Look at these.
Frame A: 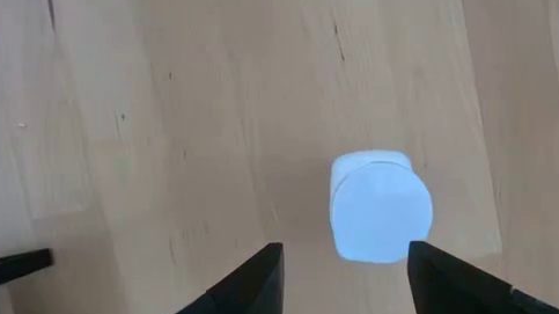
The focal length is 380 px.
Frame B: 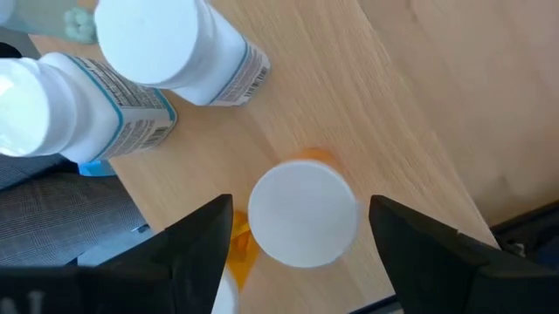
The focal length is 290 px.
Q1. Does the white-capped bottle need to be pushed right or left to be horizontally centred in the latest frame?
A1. Right.

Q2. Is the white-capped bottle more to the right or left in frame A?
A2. Right.

